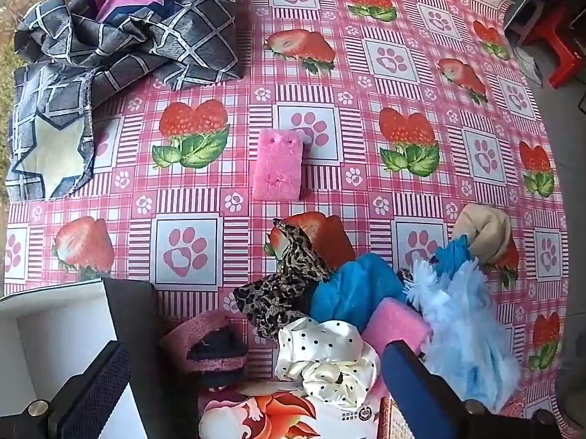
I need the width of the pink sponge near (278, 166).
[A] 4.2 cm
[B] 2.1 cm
[A]
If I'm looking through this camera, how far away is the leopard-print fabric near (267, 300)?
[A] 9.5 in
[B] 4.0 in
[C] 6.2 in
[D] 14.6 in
[A]
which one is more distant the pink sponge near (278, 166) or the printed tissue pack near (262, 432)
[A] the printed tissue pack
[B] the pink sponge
[B]
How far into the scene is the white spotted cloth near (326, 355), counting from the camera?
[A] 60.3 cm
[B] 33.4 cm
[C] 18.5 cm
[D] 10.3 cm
[C]
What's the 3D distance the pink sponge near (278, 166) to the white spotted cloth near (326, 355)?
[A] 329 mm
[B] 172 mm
[B]
